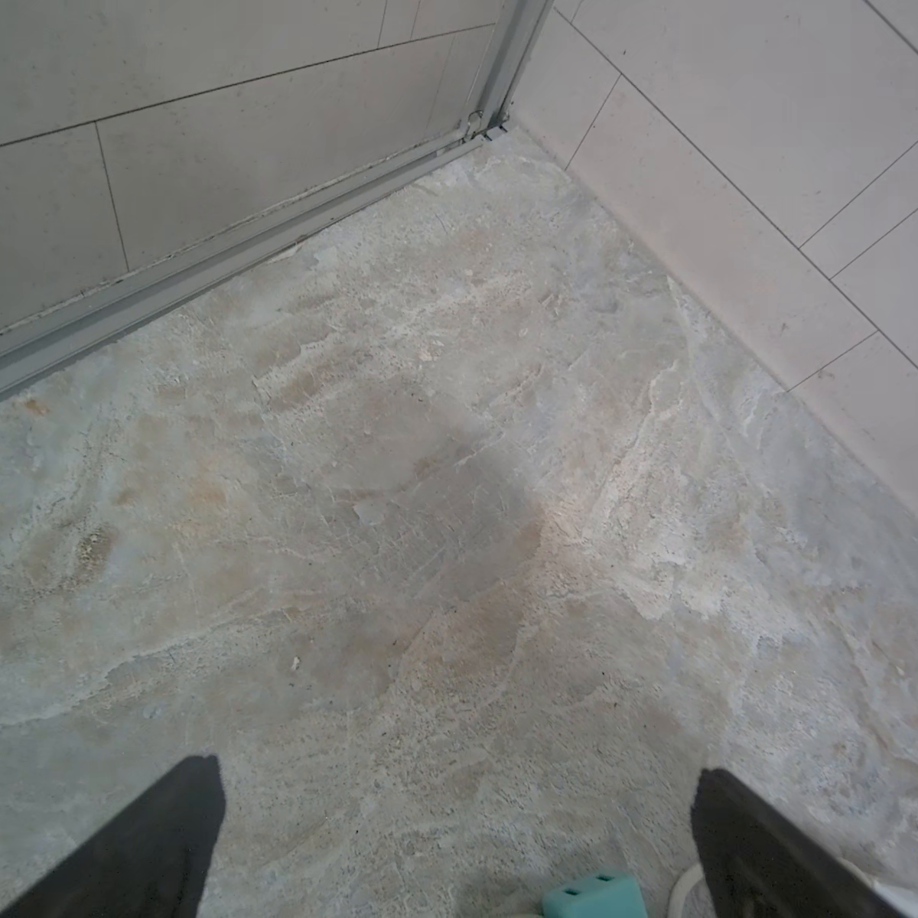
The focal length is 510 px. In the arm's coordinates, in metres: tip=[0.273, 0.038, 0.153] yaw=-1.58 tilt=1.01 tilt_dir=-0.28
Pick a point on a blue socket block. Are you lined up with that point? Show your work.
Blue socket block: at (613, 887)
Going straight down, the gripper lands at: (312, 785)
Gap right in the image ≈ 0.128 m
Gap up in the image ≈ -0.038 m
Image right, in the arm's axes = (cos(yaw), sin(yaw)) = (cos(-1.58), sin(-1.58)) = (-0.009, -1.000)
Image up, in the arm's axes = (-sin(yaw), cos(yaw)) = (1.000, -0.009)
Move = gap right × image right + gap up × image up = 0.128 × (-0.009, -1.000) + (-0.038) × (1.000, -0.009) = (-0.039, -0.128) m
Target = tip + move = (0.273, 0.038) + (-0.039, -0.128) = (0.234, -0.090) m
Distance to move = √((-0.039)² + (-0.128)²) = 0.134 m
Lined up (within 0.02 m)? 0.134 ≥ 0.02, so no
